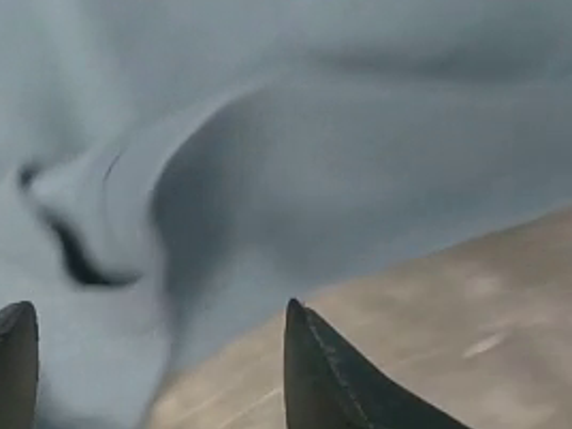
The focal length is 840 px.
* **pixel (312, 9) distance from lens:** 219 mm.
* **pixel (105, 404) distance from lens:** 264 mm.
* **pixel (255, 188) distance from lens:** 237 mm.
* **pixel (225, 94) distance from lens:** 226 mm.
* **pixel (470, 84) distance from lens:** 228 mm.
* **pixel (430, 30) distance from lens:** 222 mm.
